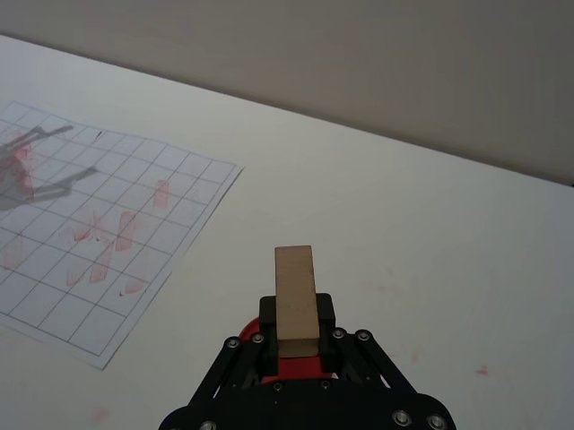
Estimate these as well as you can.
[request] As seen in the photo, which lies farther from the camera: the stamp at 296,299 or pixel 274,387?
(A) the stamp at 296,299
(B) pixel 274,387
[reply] (A) the stamp at 296,299
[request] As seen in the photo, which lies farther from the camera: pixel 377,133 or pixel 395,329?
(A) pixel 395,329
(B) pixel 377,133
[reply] (B) pixel 377,133
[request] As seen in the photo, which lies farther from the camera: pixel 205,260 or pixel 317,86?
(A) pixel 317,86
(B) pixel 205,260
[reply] (A) pixel 317,86
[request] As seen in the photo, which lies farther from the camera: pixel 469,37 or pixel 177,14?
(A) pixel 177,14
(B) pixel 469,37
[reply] (A) pixel 177,14
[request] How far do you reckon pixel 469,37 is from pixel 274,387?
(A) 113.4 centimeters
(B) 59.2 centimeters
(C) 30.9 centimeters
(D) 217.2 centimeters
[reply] (C) 30.9 centimeters
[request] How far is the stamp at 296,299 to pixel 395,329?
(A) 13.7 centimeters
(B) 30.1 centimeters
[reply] (A) 13.7 centimeters
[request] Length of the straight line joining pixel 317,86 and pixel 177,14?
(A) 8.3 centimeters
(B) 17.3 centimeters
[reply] (B) 17.3 centimeters
